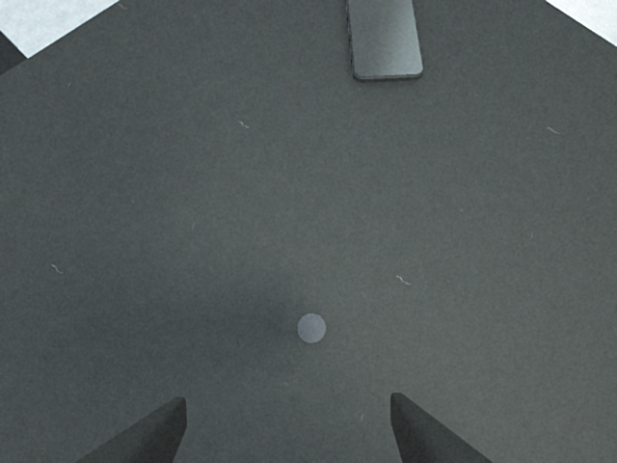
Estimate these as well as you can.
Report the depth value at the coin at 311,328.
Around 29.1 centimetres.

distance the coin at 311,328 and the phone at 384,40
Around 29.0 centimetres.

Kindly provide the distance between the surface at 503,268 and the surface at 406,300.
Around 8.7 centimetres.

Distance of the surface at 273,0 from the lens?
Around 40.0 centimetres.

Find the difference in distance from the camera, the surface at 13,13 versus the phone at 384,40.
Around 128.5 centimetres.

Need depth of the surface at 445,244 from the camera.
Around 31.3 centimetres.

What is the direct line distance between the surface at 13,13 and the surface at 273,0?
Around 194.5 centimetres.

Which one is closer to the lens, the surface at 476,97 or the surface at 503,268, in this image?
The surface at 503,268.

